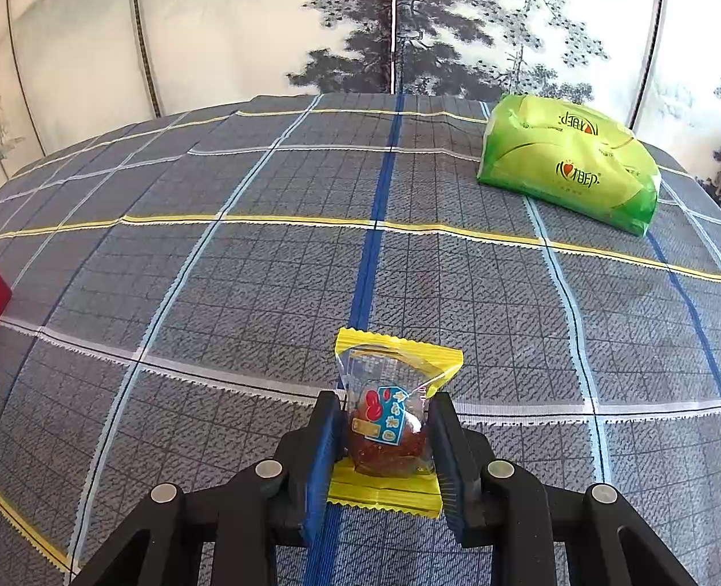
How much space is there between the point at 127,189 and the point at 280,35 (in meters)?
0.394

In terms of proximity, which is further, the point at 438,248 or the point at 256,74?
the point at 256,74

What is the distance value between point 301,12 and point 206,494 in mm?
624

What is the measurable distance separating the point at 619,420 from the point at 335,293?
0.472ft

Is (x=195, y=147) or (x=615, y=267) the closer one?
(x=615, y=267)

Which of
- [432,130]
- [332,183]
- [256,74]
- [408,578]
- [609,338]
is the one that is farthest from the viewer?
[256,74]

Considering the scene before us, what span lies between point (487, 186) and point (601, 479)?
0.665 ft

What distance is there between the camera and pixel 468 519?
0.060 m

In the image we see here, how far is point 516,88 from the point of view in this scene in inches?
19.39

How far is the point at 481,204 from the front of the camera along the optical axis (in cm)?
21.9

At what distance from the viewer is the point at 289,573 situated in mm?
86

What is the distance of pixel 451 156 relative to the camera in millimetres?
267

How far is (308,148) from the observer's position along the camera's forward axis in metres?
0.285

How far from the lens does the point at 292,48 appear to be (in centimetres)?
48.3

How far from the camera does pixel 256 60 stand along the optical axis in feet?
1.660

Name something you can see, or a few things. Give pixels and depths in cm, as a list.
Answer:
- yellow-sealed candied fruit packet (389, 422): 9.6 cm
- green tissue pack (572, 170): 19.0 cm

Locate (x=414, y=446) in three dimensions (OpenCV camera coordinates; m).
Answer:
(0.015, 0.045, 0.095)

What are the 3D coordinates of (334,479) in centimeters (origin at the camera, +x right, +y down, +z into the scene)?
(-0.9, 6.0, 10.3)
